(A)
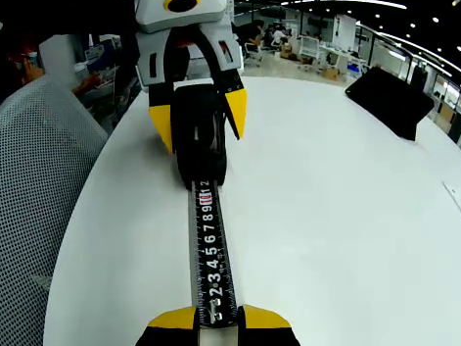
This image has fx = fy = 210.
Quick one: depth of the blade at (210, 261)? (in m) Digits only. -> 0.131
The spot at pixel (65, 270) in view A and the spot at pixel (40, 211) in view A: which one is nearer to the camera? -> spot at pixel (65, 270) in view A
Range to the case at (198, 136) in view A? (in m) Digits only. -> 0.184
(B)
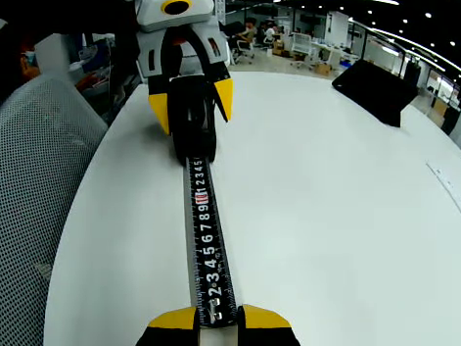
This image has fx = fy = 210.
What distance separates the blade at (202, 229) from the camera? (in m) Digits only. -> 0.153
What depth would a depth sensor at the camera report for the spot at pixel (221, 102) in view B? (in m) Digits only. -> 0.221
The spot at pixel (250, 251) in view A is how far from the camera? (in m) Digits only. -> 0.152
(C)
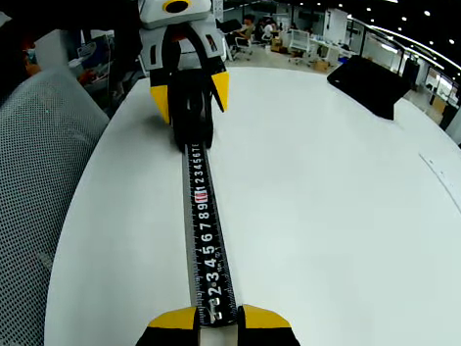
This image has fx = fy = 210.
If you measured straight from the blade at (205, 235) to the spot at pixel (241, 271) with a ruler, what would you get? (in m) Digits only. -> 0.038
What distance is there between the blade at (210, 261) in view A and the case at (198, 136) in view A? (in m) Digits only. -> 0.107
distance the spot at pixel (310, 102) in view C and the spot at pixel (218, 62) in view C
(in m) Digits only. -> 0.235
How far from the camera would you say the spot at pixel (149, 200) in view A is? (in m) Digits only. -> 0.194
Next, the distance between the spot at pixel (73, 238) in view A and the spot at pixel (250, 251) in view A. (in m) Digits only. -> 0.172
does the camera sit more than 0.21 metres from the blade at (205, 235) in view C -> Nope
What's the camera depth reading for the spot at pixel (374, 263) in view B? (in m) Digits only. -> 0.139
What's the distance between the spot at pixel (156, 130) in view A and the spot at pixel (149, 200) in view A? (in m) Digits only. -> 0.154
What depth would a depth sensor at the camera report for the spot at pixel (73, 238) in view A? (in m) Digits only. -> 0.154
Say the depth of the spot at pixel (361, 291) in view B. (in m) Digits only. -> 0.121
